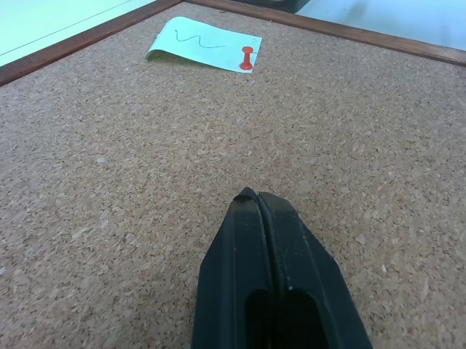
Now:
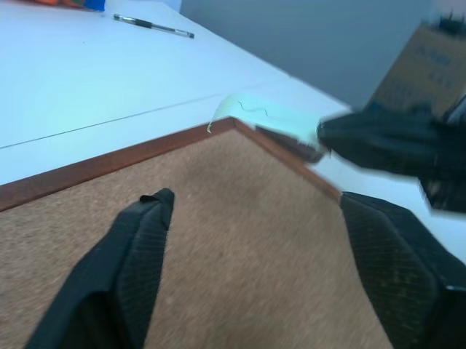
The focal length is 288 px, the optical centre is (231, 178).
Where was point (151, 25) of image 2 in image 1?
out of view
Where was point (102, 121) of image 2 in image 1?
[33, 39]
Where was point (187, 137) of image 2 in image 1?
[124, 20]
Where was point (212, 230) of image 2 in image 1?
[155, 90]
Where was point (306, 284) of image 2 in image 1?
[278, 111]
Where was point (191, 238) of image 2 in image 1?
[129, 102]
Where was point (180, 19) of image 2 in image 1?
out of view
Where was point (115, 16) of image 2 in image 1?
out of view
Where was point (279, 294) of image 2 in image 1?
[242, 126]
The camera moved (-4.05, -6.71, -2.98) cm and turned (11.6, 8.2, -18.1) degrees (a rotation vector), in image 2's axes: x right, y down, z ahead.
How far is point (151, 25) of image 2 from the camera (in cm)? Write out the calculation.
Match in image 1: out of view, so can't triangulate
Depth: about 52.8 cm
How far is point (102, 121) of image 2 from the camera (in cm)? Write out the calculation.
Match in image 1: (33, 39)
Lens distortion: small
Corrected for the turn = (33, 39) rotated by (-11.6, -8.2, 18.1) degrees = (37, 35)
Parallax in y = 35 - 121 = -86 px
Pixels from centre = 35 - 178 = -143 px
Depth = (focal length * move down - pixels from centre * move ahead) / parallax = (288 * (-6.71) - (-143) * (-2.98)) / (-86) = (-1932.48 - 426.14) / (-86) = -2358.62 / (-86) = 27.4 cm
